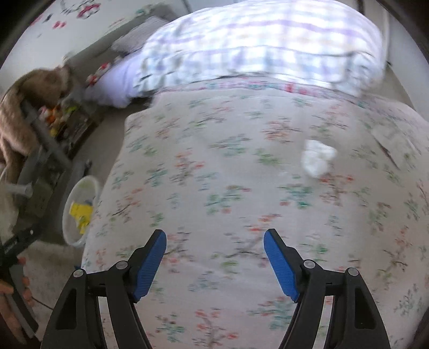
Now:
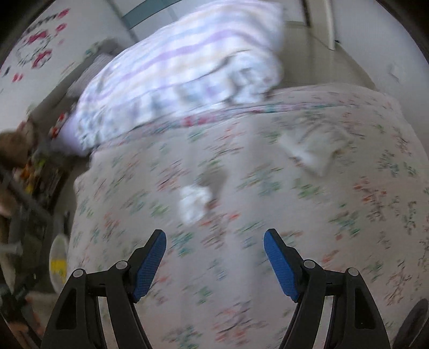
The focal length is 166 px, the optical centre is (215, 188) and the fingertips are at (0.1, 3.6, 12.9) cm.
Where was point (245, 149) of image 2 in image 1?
[350, 129]
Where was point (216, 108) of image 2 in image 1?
[319, 86]
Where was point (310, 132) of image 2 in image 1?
[394, 134]
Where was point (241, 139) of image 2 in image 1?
[345, 119]
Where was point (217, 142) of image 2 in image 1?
[323, 115]
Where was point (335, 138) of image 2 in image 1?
[407, 145]
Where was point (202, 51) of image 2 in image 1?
[329, 36]
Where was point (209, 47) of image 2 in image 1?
[337, 35]
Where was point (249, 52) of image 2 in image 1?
[371, 57]
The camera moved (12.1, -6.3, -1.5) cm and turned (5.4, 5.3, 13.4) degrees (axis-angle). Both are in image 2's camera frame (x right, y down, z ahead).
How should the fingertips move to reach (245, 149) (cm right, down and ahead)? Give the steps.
Match in image 1: (350, 129)
Lens distortion: too large to triangulate
Depth ≈ 21.7 cm
Right of the camera ≈ 4.0 cm
Down from the camera ≈ -5.3 cm
From the fingertips = (right, down, depth) - fingertips = (4.0, -5.3, 21.7) - (0.1, 3.6, 12.9) = (3.9, -8.9, 8.8) cm
Is that point where the fingertips would close? no
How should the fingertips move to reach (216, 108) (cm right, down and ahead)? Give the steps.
Match in image 1: (319, 86)
Lens distortion: too large to triangulate
Depth ≈ 24.9 cm
Right of the camera ≈ 0.1 cm
Down from the camera ≈ -13.2 cm
From the fingertips = (right, down, depth) - fingertips = (0.1, -13.2, 24.9) - (0.1, 3.6, 12.9) = (0.0, -16.8, 12.0) cm
Is that point where the fingertips would close? no
